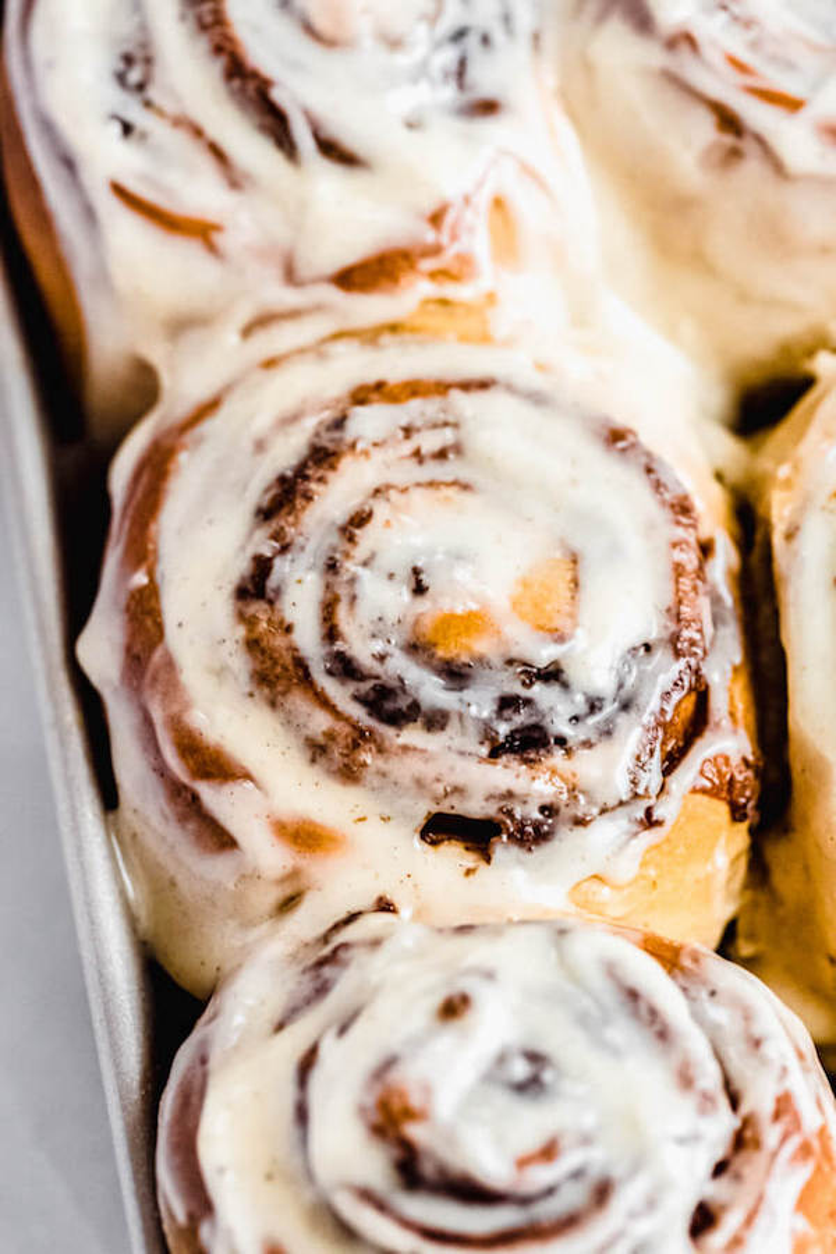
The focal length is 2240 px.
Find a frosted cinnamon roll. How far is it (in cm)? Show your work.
Position in the image: (415, 655)
Endpoints: (103, 588), (744, 733)
Apparent span = √((744 - 103)² + (733 - 588)²) = 657 px
Actual span ≈ 8.8 cm
Distance from the camera = focal length × actual span / apparent span = 2240 × 8.8 / 657 = 30.0 cm
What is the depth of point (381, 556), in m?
0.298
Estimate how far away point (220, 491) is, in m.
0.310
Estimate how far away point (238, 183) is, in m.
0.325
